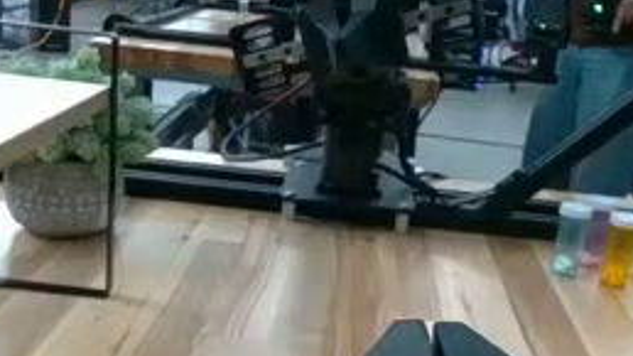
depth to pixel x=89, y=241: 25.8 inches
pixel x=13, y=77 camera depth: 20.6 inches
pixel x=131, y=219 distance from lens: 27.9 inches
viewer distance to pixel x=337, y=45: 25.6 inches
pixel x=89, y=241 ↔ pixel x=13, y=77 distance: 6.9 inches
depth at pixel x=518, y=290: 25.0 inches
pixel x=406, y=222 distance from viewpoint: 29.5 inches
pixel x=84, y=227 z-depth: 25.6 inches
